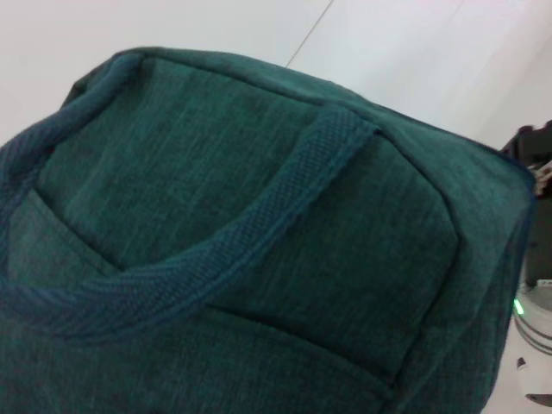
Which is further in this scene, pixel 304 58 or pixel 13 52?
pixel 304 58

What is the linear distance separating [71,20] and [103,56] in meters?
0.046

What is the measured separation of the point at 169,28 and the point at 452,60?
2.530ft

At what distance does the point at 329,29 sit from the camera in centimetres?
70.0

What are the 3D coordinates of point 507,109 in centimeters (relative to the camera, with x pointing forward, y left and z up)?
(160.8, -71.8, 30.5)

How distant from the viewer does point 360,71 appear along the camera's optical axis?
828mm

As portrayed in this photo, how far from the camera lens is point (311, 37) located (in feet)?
2.229

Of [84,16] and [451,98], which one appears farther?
[451,98]

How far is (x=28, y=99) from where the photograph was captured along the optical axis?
1.424ft

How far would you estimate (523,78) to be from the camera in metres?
1.606

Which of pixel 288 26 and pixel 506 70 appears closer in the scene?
pixel 288 26

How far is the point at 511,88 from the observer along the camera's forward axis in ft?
5.236

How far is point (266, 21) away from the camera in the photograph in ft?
1.958

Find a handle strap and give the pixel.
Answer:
(249, 233)

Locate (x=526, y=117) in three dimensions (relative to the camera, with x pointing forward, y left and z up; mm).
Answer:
(1584, -764, 274)

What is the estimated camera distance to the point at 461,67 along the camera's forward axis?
1.160 meters

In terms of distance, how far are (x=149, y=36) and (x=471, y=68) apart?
938 millimetres

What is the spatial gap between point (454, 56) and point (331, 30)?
49.4 cm
